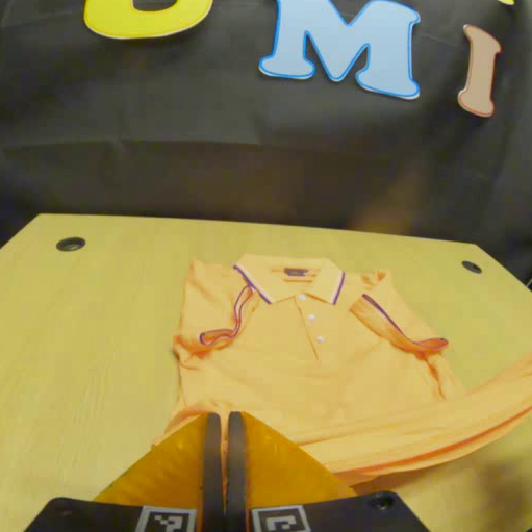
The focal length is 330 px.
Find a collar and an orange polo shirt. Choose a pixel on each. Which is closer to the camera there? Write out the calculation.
Collar: at (260, 269), depth ≈ 55.9 cm
Orange polo shirt: at (307, 350), depth ≈ 39.9 cm
Comparison: 39.9 < 55.9
Answer: orange polo shirt
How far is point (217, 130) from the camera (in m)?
0.657
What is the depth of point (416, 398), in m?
0.322
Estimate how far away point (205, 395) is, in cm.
32.8
